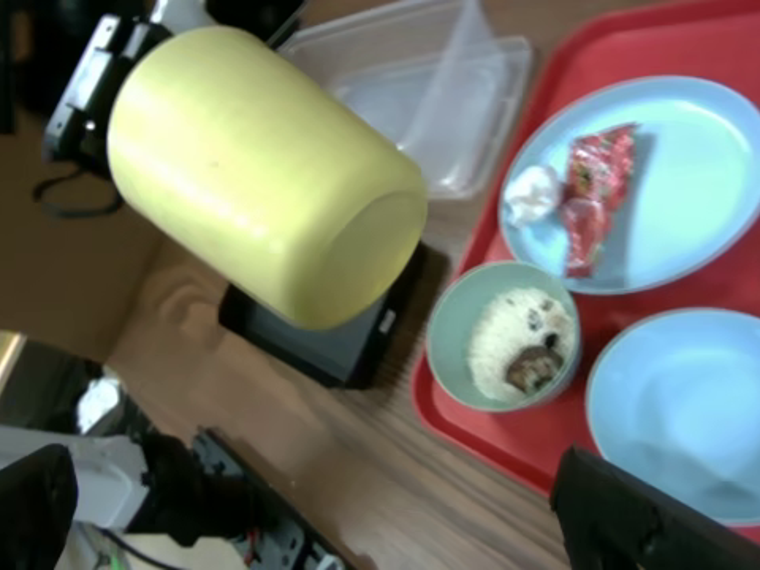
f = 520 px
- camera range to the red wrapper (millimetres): 414
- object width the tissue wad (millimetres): 52
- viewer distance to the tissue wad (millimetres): 422
